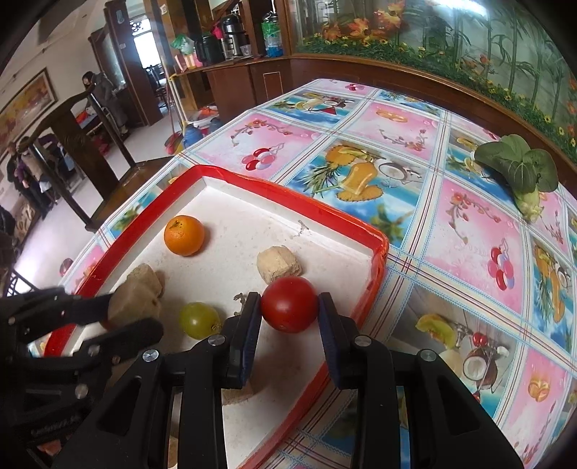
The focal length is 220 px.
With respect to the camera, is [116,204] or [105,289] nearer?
[105,289]

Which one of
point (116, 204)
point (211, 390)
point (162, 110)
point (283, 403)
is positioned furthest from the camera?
point (162, 110)

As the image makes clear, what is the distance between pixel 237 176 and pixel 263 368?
0.494 feet

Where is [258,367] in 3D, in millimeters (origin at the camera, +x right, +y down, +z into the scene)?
(-17, 78, 119)

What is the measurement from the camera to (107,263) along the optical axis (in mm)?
156

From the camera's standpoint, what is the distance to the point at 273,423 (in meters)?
0.097

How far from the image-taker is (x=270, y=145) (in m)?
0.261

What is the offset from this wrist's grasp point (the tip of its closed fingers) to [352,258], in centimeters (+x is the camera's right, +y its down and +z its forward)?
(4.7, -2.3, 2.7)

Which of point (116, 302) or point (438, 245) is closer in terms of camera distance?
point (116, 302)

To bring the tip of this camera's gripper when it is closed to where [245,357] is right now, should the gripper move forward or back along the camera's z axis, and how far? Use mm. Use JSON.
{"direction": "back", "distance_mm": 56}

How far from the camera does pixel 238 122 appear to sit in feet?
0.969

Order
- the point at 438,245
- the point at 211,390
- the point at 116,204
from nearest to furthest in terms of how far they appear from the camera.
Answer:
the point at 211,390 < the point at 438,245 < the point at 116,204

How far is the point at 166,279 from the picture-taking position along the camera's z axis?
0.534ft

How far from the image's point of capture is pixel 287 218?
182mm

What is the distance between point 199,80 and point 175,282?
6.662 feet

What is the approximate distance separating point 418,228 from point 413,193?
45 mm

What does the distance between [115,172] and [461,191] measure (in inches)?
111.18

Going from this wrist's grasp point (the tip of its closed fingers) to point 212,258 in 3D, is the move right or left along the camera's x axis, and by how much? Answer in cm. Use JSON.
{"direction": "left", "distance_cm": 6.0}

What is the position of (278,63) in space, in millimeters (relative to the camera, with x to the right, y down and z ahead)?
(-49, -1002, 961)

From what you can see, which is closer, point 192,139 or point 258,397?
point 258,397

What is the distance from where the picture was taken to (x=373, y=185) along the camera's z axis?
20.1cm

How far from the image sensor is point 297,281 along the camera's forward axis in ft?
0.371

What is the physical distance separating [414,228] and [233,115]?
152.8 cm

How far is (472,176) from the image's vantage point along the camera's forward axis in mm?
199

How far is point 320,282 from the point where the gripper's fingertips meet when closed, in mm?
30

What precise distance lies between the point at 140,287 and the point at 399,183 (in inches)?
9.35

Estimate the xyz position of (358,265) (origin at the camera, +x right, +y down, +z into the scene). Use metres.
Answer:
(0.051, 0.018, 0.152)
